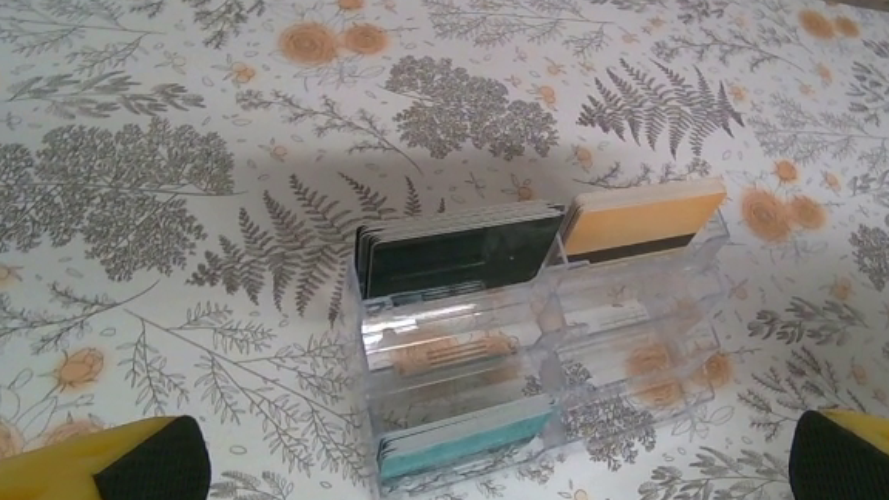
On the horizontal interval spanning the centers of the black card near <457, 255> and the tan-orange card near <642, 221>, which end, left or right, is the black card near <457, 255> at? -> left
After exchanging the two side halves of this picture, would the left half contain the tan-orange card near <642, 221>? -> yes
